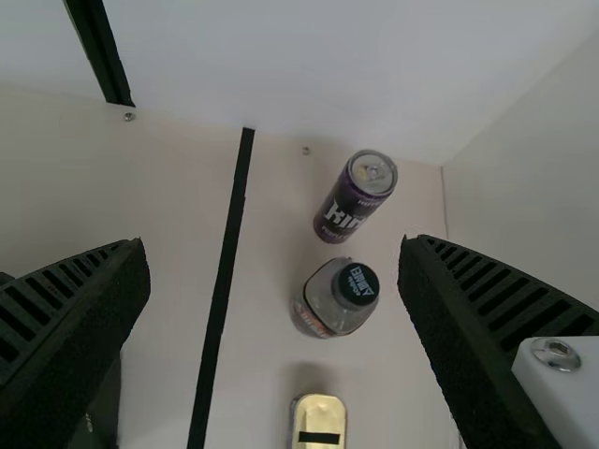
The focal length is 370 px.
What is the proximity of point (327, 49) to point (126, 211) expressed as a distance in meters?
0.313

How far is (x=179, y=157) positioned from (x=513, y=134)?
0.431 m

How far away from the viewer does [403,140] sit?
54.2 centimetres

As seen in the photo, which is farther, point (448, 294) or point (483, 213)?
point (483, 213)

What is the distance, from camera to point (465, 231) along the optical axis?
19.99 inches

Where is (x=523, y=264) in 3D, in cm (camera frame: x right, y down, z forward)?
(24.5, 4.4, 39.9)

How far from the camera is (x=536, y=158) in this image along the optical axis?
0.402 meters

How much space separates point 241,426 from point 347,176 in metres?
0.295

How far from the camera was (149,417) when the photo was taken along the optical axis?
38.8 centimetres

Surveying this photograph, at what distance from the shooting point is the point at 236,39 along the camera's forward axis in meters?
0.405

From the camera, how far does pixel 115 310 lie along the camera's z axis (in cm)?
9.3

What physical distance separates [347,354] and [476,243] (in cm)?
22.2

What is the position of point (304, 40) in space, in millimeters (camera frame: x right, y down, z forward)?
(5, -200, 399)

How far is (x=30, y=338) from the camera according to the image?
0.238 feet

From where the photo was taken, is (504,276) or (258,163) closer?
(504,276)

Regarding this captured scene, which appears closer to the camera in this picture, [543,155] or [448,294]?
[448,294]

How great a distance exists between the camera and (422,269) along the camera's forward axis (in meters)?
0.096

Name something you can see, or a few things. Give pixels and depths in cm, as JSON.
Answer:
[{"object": "can", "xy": [355, 198], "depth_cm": 38.3}, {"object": "bottle", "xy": [328, 303], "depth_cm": 33.6}]
